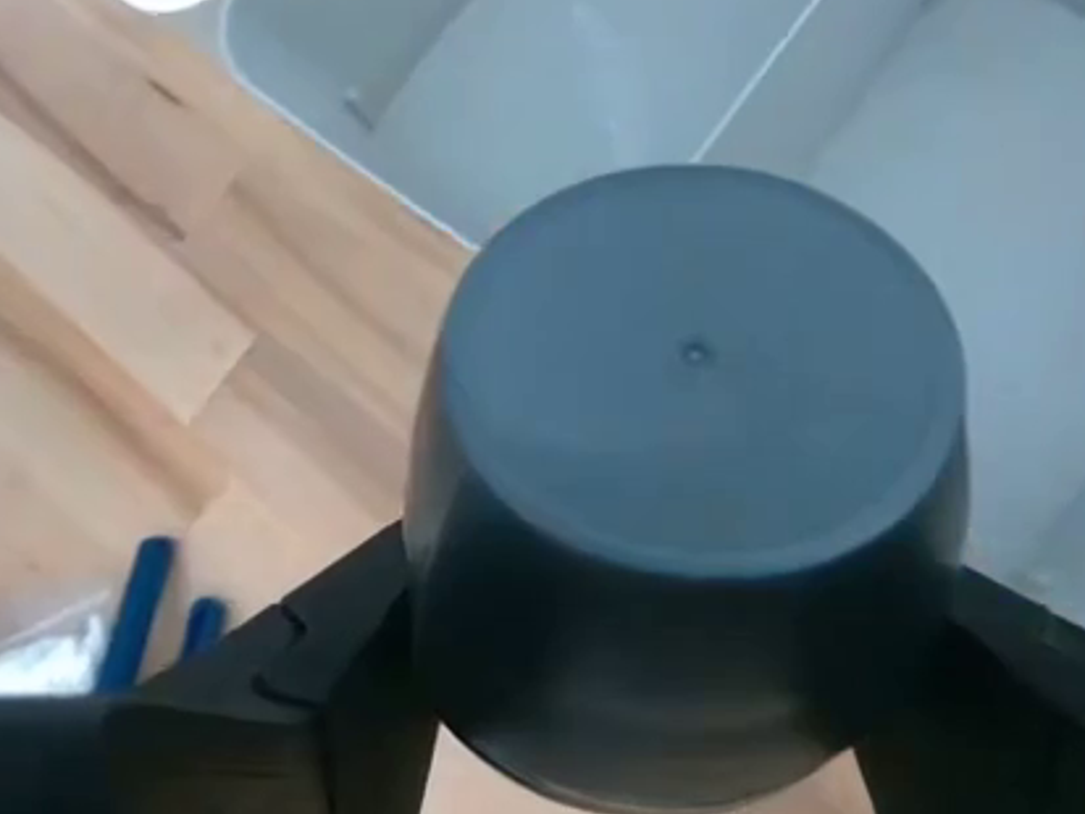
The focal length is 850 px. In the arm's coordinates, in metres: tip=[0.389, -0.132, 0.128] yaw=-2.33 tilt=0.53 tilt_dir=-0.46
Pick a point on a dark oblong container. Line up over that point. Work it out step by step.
Dark oblong container: pixel (689, 473)
Going straight down, the gripper lands at: (653, 521)
Error right in the picture ≈ 0.006 m
Error up in the picture ≈ 0.005 m
Picture right, in the arm's axes = (cos(yaw), sin(yaw)) = (cos(-2.33), sin(-2.33)) = (-0.688, -0.725)
Picture up, in the arm's axes = (-sin(yaw), cos(yaw)) = (0.725, -0.688)
Move = error right · picture right + error up · picture up = 0.006 · (-0.688, -0.725) + 0.005 · (0.725, -0.688) = (-0.001, -0.008) m
Goal = tip + move = (0.389, -0.132) + (-0.001, -0.008) = (0.388, -0.140) m
Distance to move = √((-0.001)² + (-0.008)²) = 0.008 m
Already lined up (within 0.02 m)? 0.008 < 0.02, so yes
